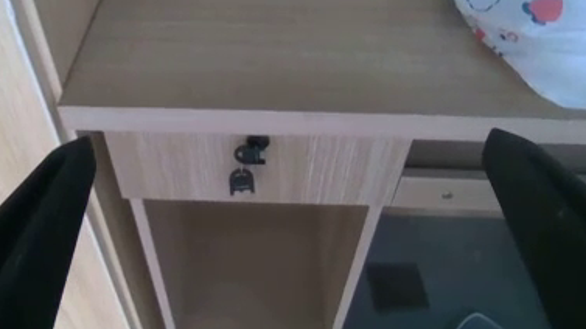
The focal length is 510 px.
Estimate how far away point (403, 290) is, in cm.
107.1
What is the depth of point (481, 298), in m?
1.061
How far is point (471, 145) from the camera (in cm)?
51.0
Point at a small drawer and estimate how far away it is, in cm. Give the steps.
Location: (324, 169)
Endpoints: (113, 166), (399, 172)
Apparent span = √((399 − 113)² + (172 − 166)²) = 286 px
True span ≈ 29.1 cm
Distance = focal length × true span / apparent span = 510 × 29.1 / 286 = 51.9 cm
